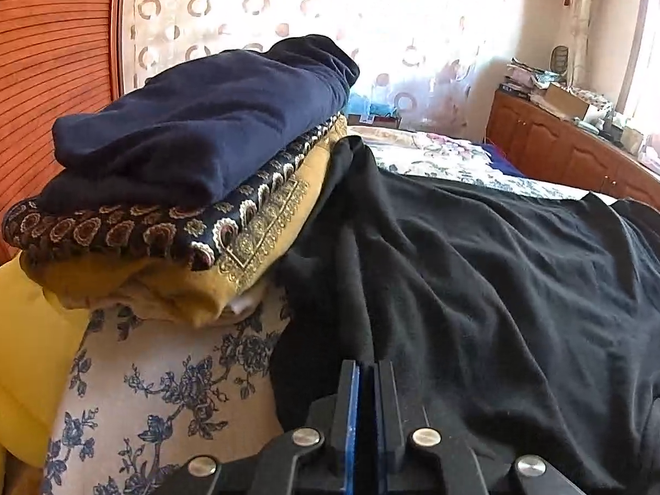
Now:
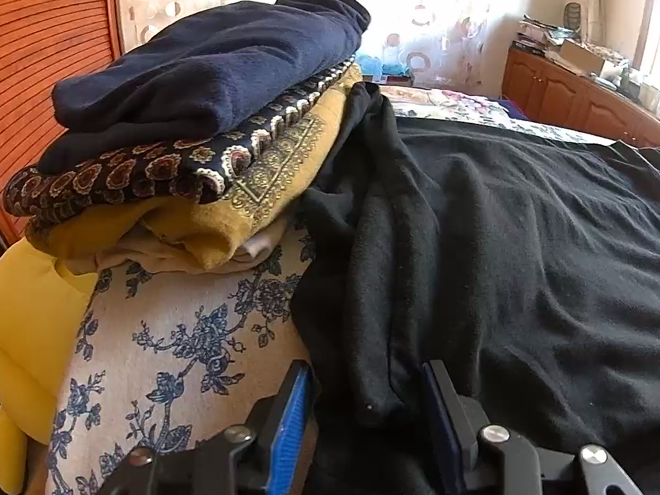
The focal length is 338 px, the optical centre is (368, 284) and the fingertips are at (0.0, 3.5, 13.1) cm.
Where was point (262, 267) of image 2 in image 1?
[244, 323]
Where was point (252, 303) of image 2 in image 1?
[235, 357]
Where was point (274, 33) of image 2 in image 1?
[264, 97]
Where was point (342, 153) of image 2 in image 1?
[322, 214]
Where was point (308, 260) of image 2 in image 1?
[287, 319]
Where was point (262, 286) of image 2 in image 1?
[245, 342]
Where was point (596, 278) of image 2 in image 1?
[557, 334]
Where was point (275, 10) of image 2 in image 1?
[267, 66]
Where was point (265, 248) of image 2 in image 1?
[248, 306]
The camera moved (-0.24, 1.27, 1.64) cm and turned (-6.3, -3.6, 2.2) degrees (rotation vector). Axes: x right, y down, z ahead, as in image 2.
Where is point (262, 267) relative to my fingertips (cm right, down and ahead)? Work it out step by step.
In image 1: (244, 323)
Lens distortion: too large to triangulate
Depth: about 16.4 cm
Right of the camera: about -5.4 cm
Down from the camera: about -0.8 cm
Offset = (right, down, depth) - fingertips = (-5.4, -0.8, 16.4) - (0.0, 3.5, 13.1) = (-5.4, -4.3, 3.3) cm
Is that point where the fingertips would close? no
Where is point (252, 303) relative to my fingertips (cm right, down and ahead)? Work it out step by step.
In image 1: (235, 357)
Lens distortion: too large to triangulate
Depth: about 14.8 cm
Right of the camera: about -5.3 cm
Down from the camera: about 0.9 cm
Offset = (right, down, depth) - fingertips = (-5.3, 0.9, 14.8) - (0.0, 3.5, 13.1) = (-5.3, -2.6, 1.7) cm
Is that point where the fingertips would close? no
